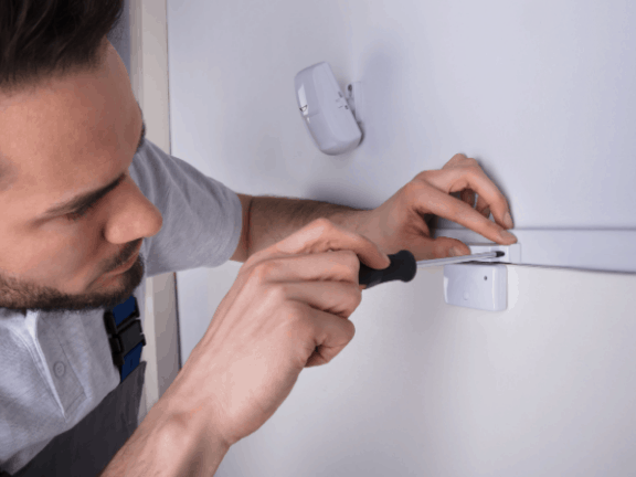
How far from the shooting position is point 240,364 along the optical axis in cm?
40

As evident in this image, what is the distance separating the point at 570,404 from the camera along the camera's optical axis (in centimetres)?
40

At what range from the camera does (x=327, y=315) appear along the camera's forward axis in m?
0.40

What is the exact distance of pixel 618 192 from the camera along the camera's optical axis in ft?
1.20

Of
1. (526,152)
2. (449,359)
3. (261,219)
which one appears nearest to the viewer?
(526,152)

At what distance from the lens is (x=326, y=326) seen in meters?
0.39

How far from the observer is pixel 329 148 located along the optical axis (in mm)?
639

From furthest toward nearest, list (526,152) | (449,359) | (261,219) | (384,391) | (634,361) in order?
1. (261,219)
2. (384,391)
3. (449,359)
4. (526,152)
5. (634,361)

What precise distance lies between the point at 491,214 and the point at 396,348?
23 cm

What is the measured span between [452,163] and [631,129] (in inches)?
7.0

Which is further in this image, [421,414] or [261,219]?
[261,219]

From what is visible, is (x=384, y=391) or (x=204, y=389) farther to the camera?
(x=384, y=391)

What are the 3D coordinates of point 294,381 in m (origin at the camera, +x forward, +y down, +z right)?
(0.40, 0.13, -0.02)

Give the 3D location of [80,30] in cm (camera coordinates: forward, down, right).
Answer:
(42, -19, -21)

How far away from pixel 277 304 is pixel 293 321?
20 mm

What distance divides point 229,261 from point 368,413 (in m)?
0.46

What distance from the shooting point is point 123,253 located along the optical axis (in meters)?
0.55

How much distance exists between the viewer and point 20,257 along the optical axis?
48 cm

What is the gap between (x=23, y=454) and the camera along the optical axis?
2.01 feet

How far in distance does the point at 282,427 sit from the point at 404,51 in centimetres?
67

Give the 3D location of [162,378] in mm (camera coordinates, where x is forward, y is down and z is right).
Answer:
(1193, 361, -397)

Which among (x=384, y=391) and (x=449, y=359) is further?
(x=384, y=391)

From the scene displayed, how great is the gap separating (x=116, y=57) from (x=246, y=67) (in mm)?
416
